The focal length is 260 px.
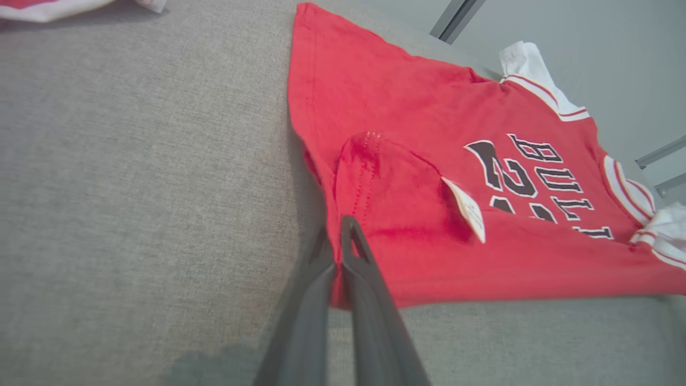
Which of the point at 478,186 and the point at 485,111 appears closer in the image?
the point at 478,186

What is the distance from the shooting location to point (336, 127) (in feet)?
0.555

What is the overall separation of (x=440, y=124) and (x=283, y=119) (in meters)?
0.128

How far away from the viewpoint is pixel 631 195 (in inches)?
10.71

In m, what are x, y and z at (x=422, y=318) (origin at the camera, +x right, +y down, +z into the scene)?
(0.043, 0.061, 0.142)

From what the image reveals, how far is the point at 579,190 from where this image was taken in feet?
0.812

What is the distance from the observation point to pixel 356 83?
19.8 centimetres

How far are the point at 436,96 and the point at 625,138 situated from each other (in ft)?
3.656

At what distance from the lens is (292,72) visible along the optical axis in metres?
0.176

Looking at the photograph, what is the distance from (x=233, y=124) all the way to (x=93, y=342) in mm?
113

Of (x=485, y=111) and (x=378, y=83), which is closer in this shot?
(x=378, y=83)

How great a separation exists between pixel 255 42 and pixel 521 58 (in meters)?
0.314

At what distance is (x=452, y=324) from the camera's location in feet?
0.483

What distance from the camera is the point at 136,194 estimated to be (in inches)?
4.43

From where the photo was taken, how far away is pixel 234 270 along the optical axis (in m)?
0.116

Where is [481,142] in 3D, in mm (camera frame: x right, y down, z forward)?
(117, -53, 221)

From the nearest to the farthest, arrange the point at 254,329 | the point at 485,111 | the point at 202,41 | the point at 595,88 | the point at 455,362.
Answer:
the point at 254,329 < the point at 455,362 < the point at 202,41 < the point at 485,111 < the point at 595,88

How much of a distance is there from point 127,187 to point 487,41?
2.566 ft

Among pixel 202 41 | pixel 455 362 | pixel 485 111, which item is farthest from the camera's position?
pixel 485 111

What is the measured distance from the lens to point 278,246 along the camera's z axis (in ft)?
0.416

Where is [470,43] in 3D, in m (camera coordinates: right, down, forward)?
(0.313, -0.397, 0.631)

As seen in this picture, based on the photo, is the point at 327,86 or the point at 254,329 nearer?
the point at 254,329

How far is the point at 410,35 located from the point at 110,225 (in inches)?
12.18
